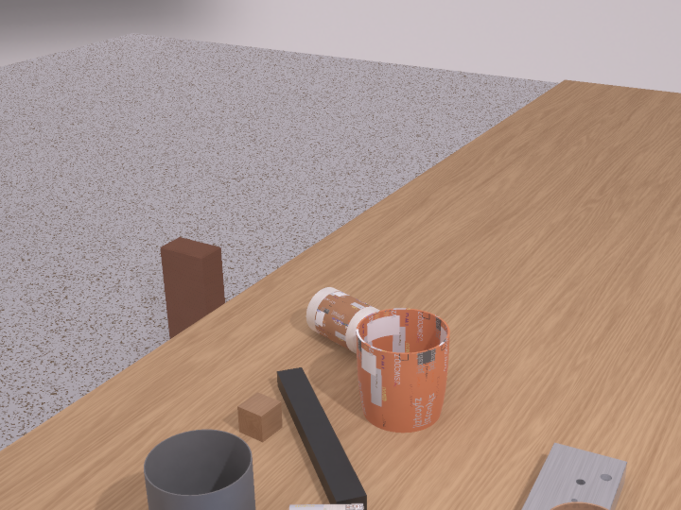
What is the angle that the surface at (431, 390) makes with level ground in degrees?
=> 87
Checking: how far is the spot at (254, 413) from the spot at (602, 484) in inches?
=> 13
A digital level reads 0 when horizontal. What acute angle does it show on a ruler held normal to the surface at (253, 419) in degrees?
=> 1
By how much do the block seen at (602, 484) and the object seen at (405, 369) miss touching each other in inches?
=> 5
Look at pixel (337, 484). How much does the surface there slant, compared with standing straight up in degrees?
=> 90
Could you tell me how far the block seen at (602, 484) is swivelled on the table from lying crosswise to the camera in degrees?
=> 63
